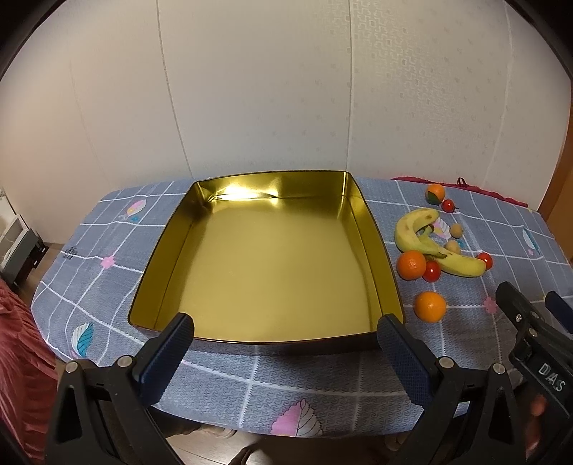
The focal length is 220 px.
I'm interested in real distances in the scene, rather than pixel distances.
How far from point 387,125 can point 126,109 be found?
0.645 metres

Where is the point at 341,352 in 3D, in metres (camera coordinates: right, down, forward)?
(0.057, 0.103, 0.198)

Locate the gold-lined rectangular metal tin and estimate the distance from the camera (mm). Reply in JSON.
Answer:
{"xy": [372, 229], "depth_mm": 262}

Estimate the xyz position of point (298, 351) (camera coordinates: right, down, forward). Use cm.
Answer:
(1.3, 9.4, 18.7)

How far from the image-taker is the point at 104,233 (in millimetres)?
373

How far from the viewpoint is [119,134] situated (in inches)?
17.01

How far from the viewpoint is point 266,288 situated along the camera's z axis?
26.4 centimetres

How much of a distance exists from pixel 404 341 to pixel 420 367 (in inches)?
0.66

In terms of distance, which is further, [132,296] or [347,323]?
[132,296]

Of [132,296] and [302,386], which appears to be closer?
[302,386]

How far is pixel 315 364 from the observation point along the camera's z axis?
0.197 meters

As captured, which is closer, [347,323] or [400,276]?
[347,323]

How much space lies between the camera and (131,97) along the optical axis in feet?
1.162

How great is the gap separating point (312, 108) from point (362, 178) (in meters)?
0.180

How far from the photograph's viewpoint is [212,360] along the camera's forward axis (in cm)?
20.4

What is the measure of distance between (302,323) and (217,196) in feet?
0.917

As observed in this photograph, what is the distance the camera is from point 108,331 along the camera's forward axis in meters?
0.217

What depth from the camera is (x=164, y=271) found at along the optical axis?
0.848 feet
